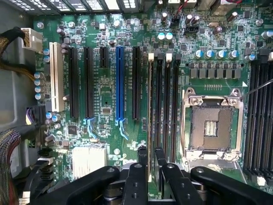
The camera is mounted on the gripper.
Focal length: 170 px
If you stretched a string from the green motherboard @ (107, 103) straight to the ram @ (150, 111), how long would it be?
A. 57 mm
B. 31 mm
A
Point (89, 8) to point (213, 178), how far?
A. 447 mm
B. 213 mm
B
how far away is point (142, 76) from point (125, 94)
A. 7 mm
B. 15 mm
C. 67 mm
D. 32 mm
D
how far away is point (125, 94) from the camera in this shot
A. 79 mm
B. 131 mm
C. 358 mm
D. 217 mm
D
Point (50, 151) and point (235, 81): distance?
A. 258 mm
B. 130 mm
A
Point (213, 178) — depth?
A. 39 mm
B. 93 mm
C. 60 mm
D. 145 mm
B
